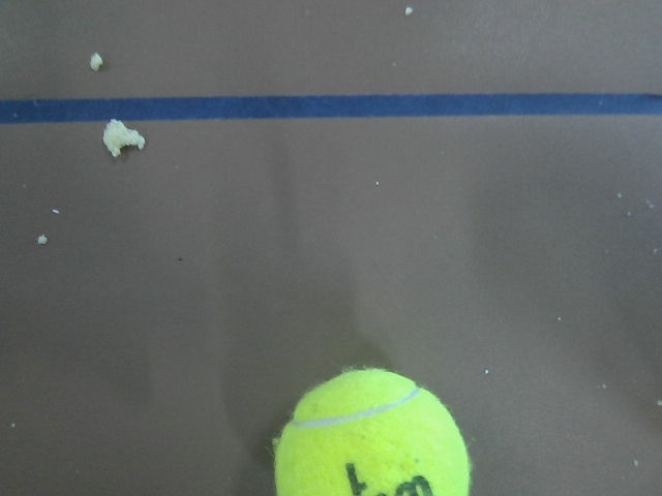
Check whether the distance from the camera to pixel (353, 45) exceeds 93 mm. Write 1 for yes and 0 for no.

1

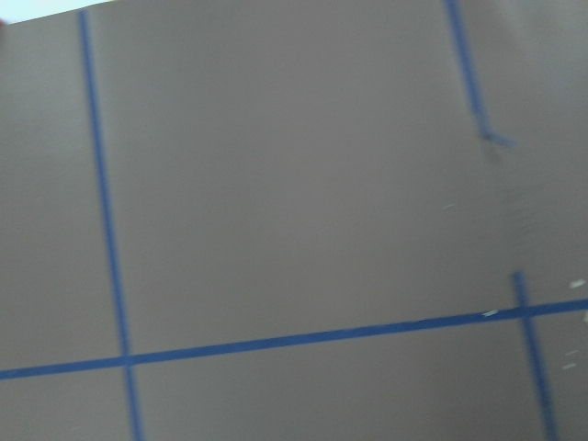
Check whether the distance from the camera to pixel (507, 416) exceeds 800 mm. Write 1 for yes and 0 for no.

0

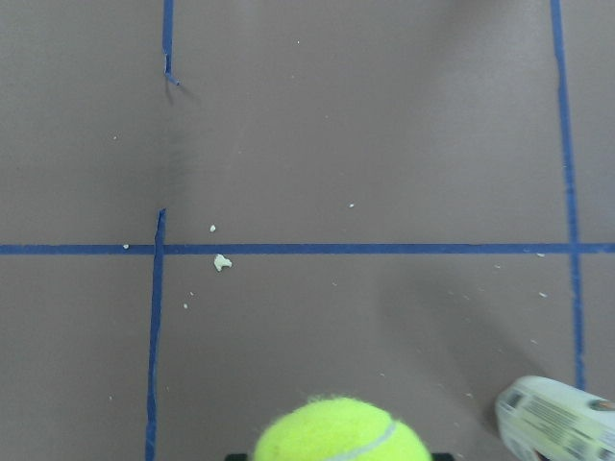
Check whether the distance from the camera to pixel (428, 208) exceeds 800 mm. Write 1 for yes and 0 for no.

0

